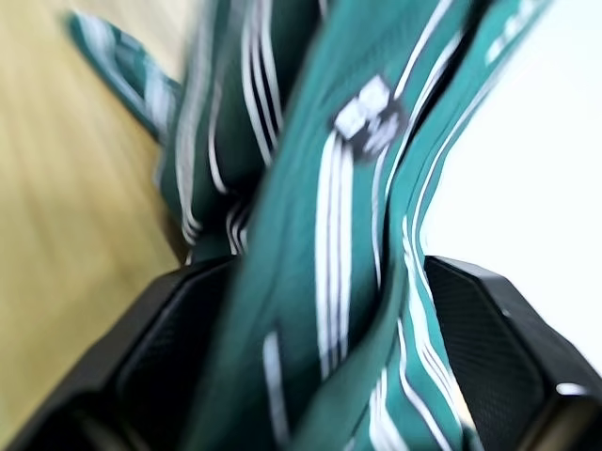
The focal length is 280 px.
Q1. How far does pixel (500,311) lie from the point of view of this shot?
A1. About 6.1 cm

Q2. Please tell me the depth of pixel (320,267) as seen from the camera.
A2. About 7.9 cm

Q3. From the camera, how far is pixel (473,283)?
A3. About 7.0 cm

